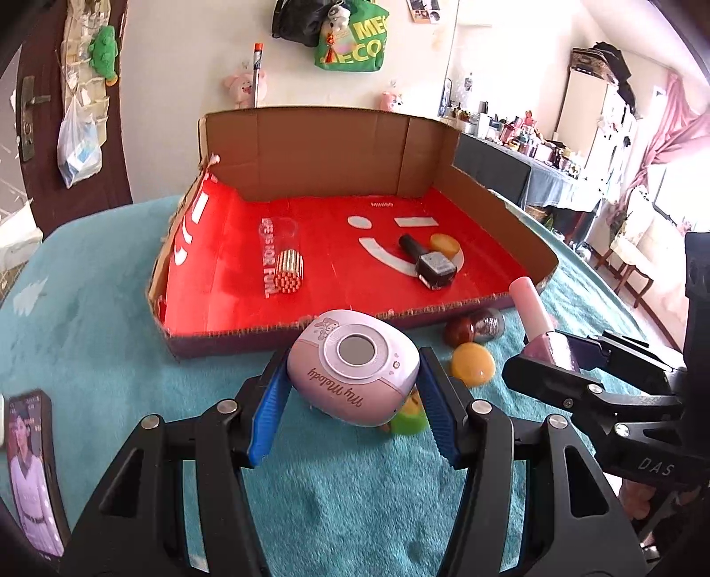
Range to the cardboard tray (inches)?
12.7

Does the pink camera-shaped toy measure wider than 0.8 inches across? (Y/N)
Y.

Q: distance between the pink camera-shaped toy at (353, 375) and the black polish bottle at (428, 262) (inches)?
7.8

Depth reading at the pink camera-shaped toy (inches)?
3.7

